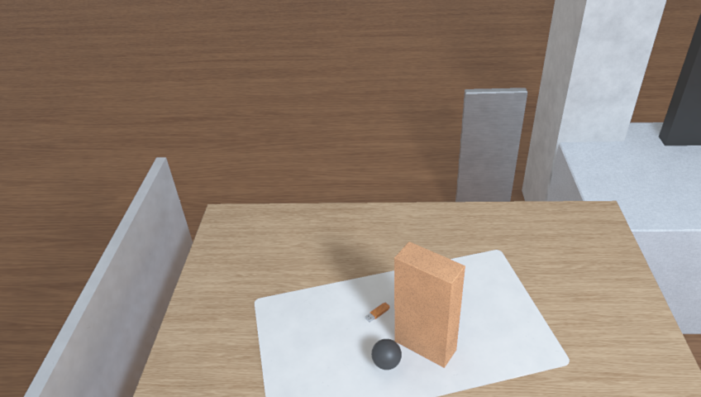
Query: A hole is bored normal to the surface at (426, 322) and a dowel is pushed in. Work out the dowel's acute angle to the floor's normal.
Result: 90 degrees
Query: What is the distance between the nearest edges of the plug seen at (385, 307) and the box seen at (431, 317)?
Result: 4.4 centimetres
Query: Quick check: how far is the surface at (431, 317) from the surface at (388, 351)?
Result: 8.7 centimetres
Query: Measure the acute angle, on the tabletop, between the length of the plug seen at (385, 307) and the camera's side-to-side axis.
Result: 40 degrees
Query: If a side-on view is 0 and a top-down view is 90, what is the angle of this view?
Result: 39 degrees
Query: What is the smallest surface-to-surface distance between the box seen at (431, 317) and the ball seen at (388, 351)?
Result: 1.8 centimetres
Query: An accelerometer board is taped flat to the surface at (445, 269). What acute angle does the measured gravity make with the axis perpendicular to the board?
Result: 0 degrees
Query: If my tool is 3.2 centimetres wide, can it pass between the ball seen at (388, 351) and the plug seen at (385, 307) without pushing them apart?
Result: Yep
